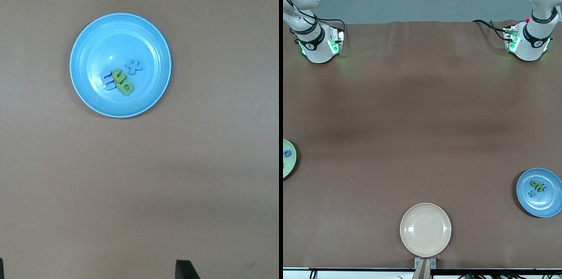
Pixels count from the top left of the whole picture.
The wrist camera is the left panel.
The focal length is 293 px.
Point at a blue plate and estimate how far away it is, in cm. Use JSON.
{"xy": [120, 98], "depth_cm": 59.7}
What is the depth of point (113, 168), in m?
0.625
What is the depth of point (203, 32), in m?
0.582
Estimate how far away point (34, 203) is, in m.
0.640
